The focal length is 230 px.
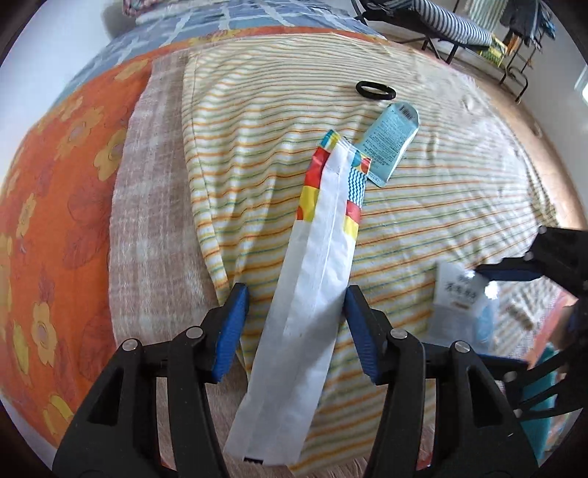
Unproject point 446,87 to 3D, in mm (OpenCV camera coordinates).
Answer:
(249, -237, 251)

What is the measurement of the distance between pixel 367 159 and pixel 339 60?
0.180m

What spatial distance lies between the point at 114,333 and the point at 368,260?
0.559 feet

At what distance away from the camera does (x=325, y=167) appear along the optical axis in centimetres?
13.6

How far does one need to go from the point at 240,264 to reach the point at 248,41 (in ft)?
0.972

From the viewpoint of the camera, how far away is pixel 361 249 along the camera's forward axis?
0.131m

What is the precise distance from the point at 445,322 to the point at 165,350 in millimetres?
157

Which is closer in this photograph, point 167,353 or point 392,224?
point 167,353

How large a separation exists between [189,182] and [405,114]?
0.192 metres

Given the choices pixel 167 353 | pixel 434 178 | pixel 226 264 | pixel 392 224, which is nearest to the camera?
pixel 167 353

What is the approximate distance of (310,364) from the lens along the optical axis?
0.094m

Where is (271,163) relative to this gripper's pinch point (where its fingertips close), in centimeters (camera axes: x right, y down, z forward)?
(-1.6, -8.1, 1.6)

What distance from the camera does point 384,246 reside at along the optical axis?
0.133 meters

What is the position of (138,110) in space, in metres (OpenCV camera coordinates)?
(-0.165, -0.128, 0.170)

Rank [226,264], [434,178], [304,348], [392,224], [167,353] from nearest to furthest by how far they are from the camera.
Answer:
[167,353] < [304,348] < [226,264] < [392,224] < [434,178]

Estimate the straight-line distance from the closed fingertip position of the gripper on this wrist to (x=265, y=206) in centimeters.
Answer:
5.3

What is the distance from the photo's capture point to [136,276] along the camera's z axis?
116mm

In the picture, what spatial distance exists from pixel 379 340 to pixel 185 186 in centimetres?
14.3

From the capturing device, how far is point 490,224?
151 millimetres

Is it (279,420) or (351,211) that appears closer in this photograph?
(279,420)

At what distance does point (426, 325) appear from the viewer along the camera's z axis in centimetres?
11.5

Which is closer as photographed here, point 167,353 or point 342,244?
point 167,353

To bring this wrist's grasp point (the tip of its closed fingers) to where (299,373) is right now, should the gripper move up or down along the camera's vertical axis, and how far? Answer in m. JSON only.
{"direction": "down", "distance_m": 0.031}

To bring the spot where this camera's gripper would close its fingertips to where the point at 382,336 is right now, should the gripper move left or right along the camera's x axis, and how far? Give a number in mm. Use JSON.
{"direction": "right", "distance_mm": 32}

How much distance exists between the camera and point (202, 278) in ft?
0.380

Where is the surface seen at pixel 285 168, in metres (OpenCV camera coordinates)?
(-0.006, -0.042, 0.146)

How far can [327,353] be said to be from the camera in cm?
9.9
